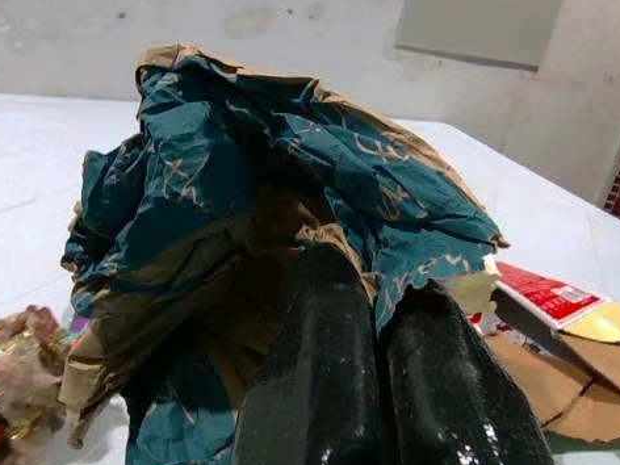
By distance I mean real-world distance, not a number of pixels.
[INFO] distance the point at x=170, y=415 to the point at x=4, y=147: 0.525 metres
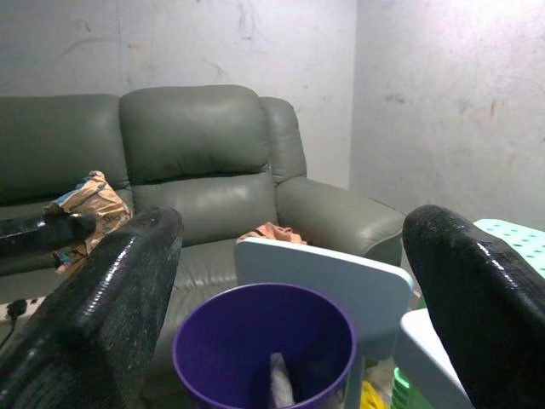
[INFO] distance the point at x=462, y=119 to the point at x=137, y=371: 1.249 metres
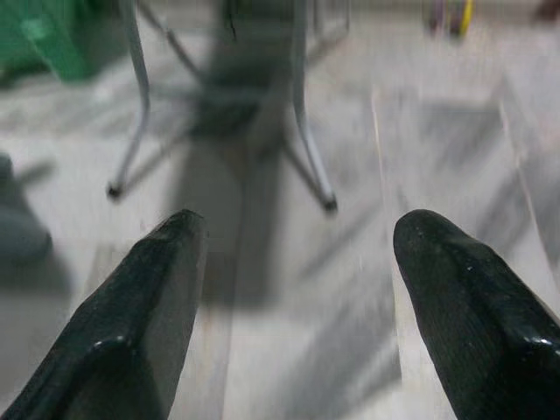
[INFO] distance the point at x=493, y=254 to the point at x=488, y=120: 0.962 metres
